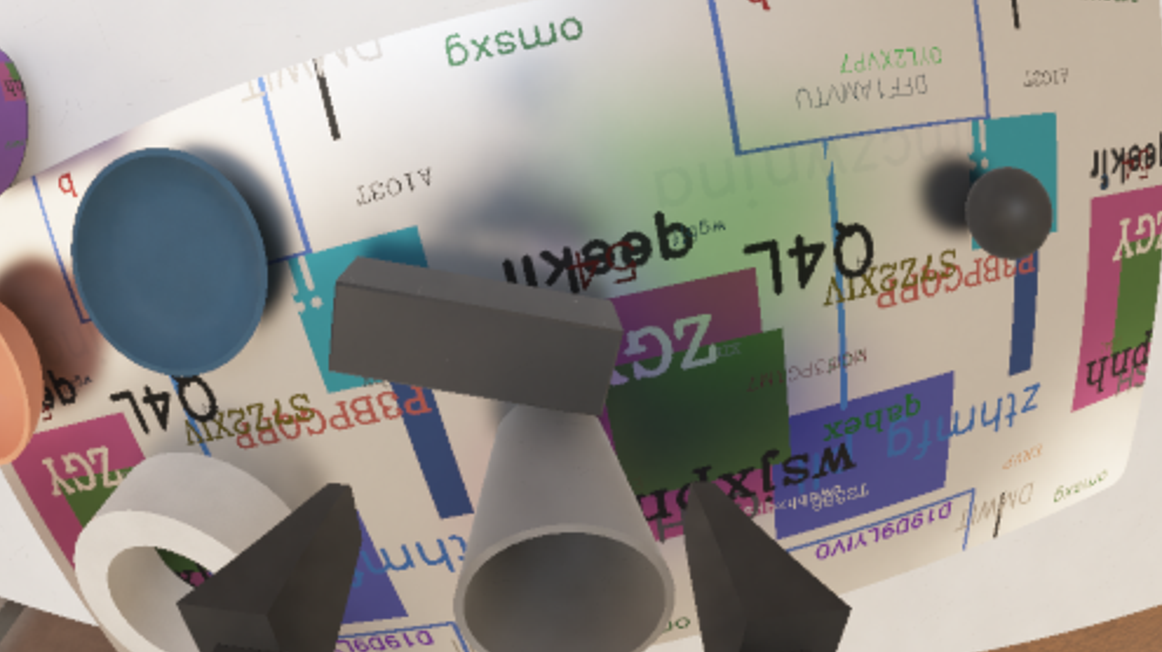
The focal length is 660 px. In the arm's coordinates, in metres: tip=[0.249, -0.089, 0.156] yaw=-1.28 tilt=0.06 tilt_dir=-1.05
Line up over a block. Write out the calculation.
Block: pixel (473, 336)
Where the gripper would land: (518, 356)
Offset right in the picture ≈ -0.014 m
Offset up in the picture ≈ 0.008 m
Picture right, in the arm's axes = (cos(yaw), sin(yaw)) = (cos(-1.28), sin(-1.28)) = (0.287, -0.958)
Picture up, in the arm's axes = (-sin(yaw), cos(yaw)) = (0.958, 0.287)
Move = offset right · picture right + offset up · picture up = -0.014 · (0.287, -0.958) + 0.008 · (0.958, 0.287) = (0.004, 0.016) m
Goal = tip + move = (0.249, -0.089) + (0.004, 0.016) = (0.253, -0.073) m
Length of the move = √(0.004² + 0.016²) = 0.016 m
Lined up before the move (within 0.02 m)? 0.016 < 0.02, so yes
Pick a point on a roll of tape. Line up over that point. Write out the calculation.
Roll of tape: pixel (181, 519)
Where the gripper would land: (518, 356)
Offset right in the picture ≈ -0.141 m
Offset up in the picture ≈ -0.063 m
Picture right, in the arm's axes = (cos(yaw), sin(yaw)) = (cos(-1.28), sin(-1.28)) = (0.287, -0.958)
Picture up, in the arm's axes = (-sin(yaw), cos(yaw)) = (0.958, 0.287)
Move = offset right · picture right + offset up · picture up = -0.141 · (0.287, -0.958) + (-0.063) · (0.958, 0.287) = (-0.101, 0.117) m
Goal = tip + move = (0.249, -0.089) + (-0.101, 0.117) = (0.148, 0.028) m
Length of the move = √((-0.101)² + 0.117²) = 0.155 m
Lined up before the move (within 0.02 m)? 0.155 ≥ 0.02, so no
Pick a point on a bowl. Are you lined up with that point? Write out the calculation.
Bowl: pixel (170, 261)
Where the gripper would land: (518, 356)
Offset right in the picture ≈ -0.141 m
Offset up in the picture ≈ 0.033 m
Picture right, in the arm's axes = (cos(yaw), sin(yaw)) = (cos(-1.28), sin(-1.28)) = (0.287, -0.958)
Picture up, in the arm's axes = (-sin(yaw), cos(yaw)) = (0.958, 0.287)
Move = offset right · picture right + offset up · picture up = -0.141 · (0.287, -0.958) + 0.033 · (0.958, 0.287) = (-0.009, 0.145) m
Goal = tip + move = (0.249, -0.089) + (-0.009, 0.145) = (0.240, 0.056) m
Length of the move = √((-0.009)² + 0.145²) = 0.145 m
Lined up (within 0.02 m)? 0.145 ≥ 0.02, so no
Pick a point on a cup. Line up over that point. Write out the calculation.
Cup: pixel (559, 573)
Where the gripper would land: (518, 356)
Offset right in the picture ≈ 0.013 m
Offset up in the picture ≈ -0.082 m
Picture right, in the arm's axes = (cos(yaw), sin(yaw)) = (cos(-1.28), sin(-1.28)) = (0.287, -0.958)
Picture up, in the arm's axes = (-sin(yaw), cos(yaw)) = (0.958, 0.287)
Move = offset right · picture right + offset up · picture up = 0.013 · (0.287, -0.958) + (-0.082) · (0.958, 0.287) = (-0.075, -0.036) m
Goal = tip + move = (0.249, -0.089) + (-0.075, -0.036) = (0.174, -0.125) m
Length of the move = √((-0.075)² + (-0.036)²) = 0.083 m
Lined up before the move (within 0.02 m)? 0.083 ≥ 0.02, so no
